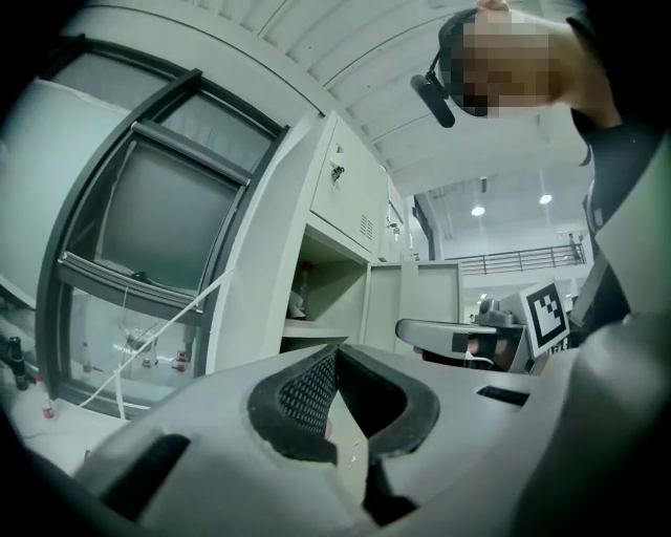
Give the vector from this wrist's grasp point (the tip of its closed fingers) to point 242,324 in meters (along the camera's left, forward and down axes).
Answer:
(0.217, 0.204, 0.079)

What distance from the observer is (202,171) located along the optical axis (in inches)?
28.33

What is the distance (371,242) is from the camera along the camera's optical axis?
49.0 cm

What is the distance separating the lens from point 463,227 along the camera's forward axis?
15.479ft

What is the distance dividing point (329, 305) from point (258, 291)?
0.310 meters

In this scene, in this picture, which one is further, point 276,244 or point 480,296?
point 480,296

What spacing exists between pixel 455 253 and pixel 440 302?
20.940 feet

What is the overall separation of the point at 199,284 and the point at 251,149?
1124 millimetres

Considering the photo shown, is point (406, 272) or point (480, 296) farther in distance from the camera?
point (480, 296)

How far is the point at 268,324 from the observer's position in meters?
0.234

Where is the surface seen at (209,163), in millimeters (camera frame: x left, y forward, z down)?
(764, 702, -622)

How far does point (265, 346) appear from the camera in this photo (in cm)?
22.5

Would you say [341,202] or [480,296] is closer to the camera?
[341,202]

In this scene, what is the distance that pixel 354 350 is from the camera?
97mm

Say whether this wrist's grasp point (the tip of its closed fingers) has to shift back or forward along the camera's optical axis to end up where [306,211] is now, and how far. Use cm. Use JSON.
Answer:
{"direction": "forward", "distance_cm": 20.4}

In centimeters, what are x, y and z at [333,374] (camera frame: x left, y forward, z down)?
(0.1, 9.6, 7.4)

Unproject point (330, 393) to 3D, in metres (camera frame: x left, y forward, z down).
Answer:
(0.003, 0.092, 0.088)

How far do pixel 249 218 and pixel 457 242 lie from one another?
6612mm

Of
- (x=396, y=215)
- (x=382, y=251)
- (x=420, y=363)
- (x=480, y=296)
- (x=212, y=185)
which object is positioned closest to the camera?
(x=420, y=363)

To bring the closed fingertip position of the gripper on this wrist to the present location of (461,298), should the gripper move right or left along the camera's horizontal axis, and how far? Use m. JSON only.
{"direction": "right", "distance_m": 0.296}

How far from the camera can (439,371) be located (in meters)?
0.065

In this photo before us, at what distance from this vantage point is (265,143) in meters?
1.130

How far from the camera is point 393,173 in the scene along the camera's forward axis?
177.8cm

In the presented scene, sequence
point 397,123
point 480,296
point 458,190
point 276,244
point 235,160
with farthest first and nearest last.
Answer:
point 480,296, point 458,190, point 397,123, point 235,160, point 276,244

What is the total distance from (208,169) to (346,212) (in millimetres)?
998

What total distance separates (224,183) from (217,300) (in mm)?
729

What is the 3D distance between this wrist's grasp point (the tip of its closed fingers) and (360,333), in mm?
344
